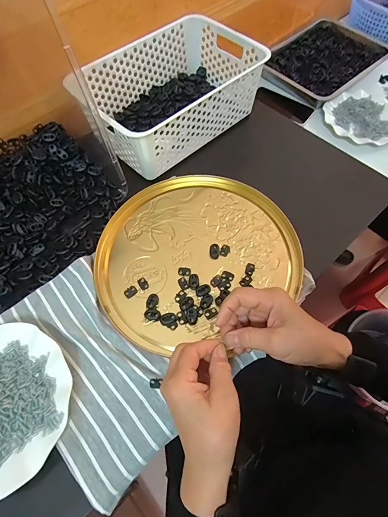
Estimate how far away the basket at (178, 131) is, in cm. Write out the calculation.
Endpoints: (104, 129), (268, 47)
Actual span ≈ 33.5 cm
Span in the image = √((268 − 104)² + (129 − 47)²) = 183 px
Focal length ≈ 300 px
Depth = focal length × actual span ÷ span in the image = 300 × 33.5 ÷ 183 = 54.9 cm
